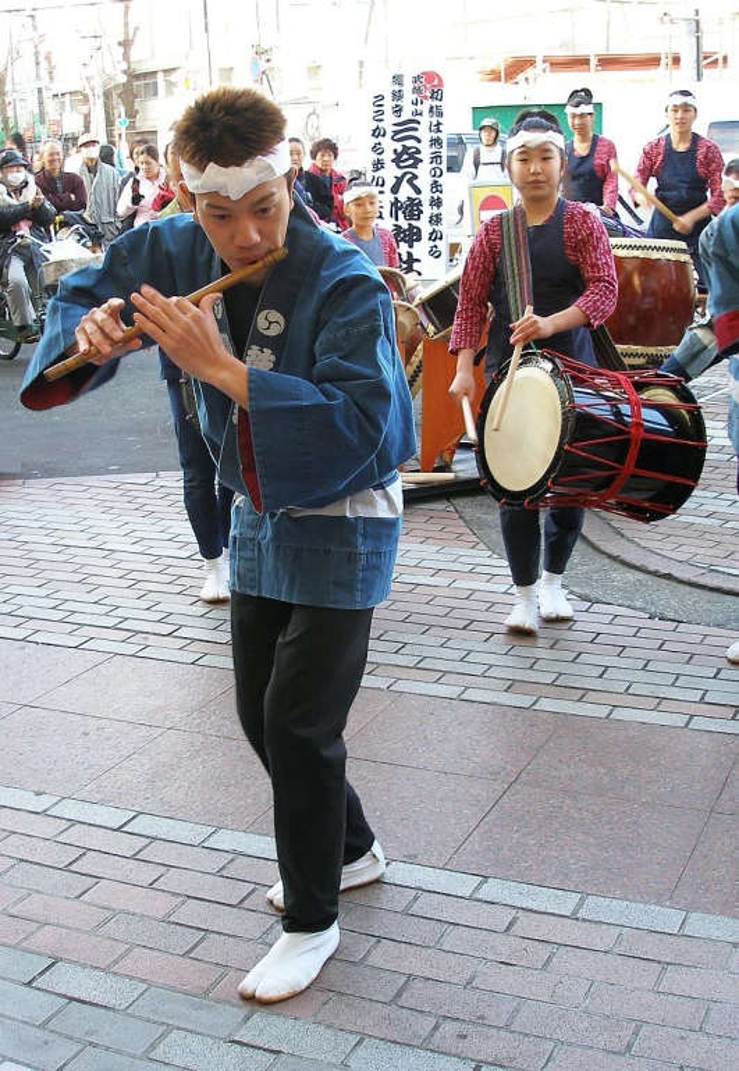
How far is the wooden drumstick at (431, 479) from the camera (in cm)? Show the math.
Endpoints: (401, 478), (455, 477)
Physical size ≈ 27.9 cm
Size in the image = √((455 − 401)² + (478 − 477)²) = 54 px
Focal length ≈ 1360 px
Depth = focal length × physical size / size in the image = 1360 × 27.9 / 54 = 702.7 cm
